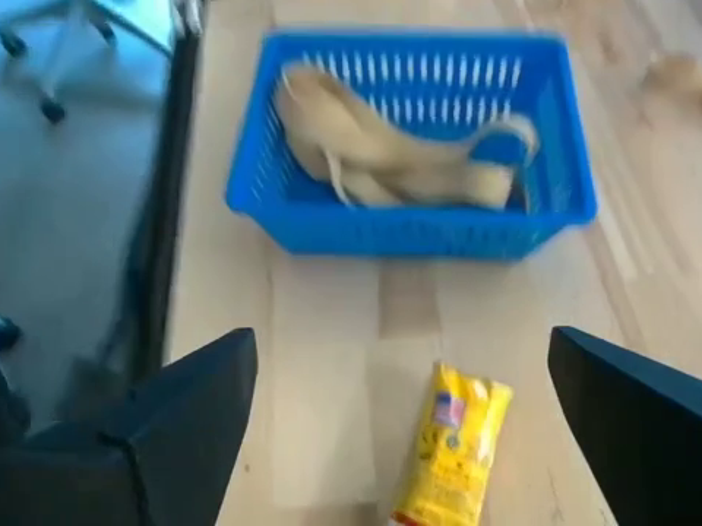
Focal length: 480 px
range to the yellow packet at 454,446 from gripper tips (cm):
9.2
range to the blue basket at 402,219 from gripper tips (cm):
9.3
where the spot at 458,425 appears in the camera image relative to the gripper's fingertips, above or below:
below
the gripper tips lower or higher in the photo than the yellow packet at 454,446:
higher
